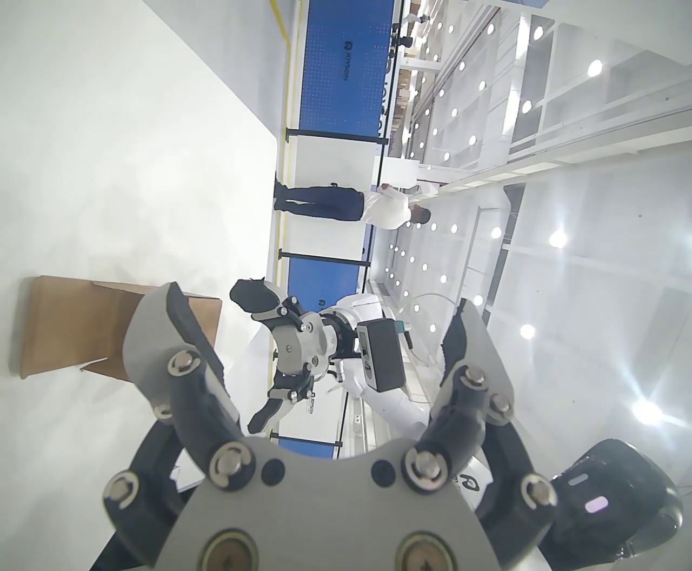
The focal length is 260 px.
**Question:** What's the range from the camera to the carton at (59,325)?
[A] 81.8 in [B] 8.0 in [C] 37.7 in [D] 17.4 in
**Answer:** [B] 8.0 in

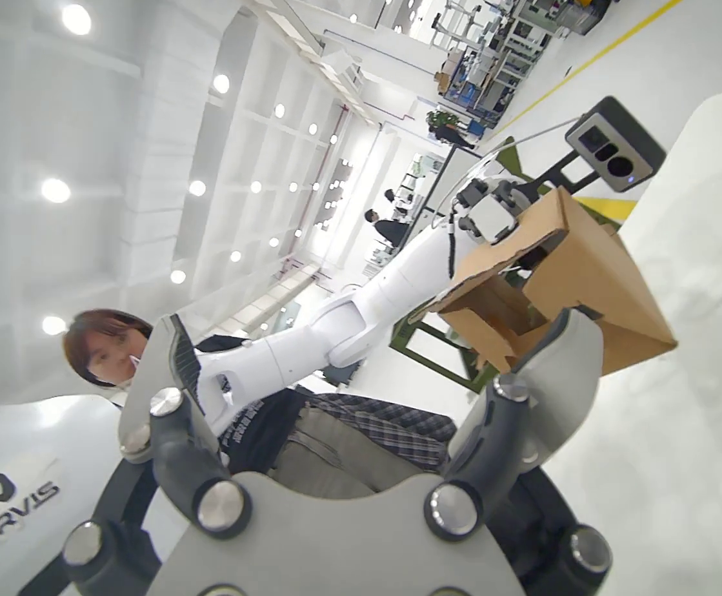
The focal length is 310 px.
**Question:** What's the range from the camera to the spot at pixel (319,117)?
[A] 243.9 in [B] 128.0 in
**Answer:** [A] 243.9 in

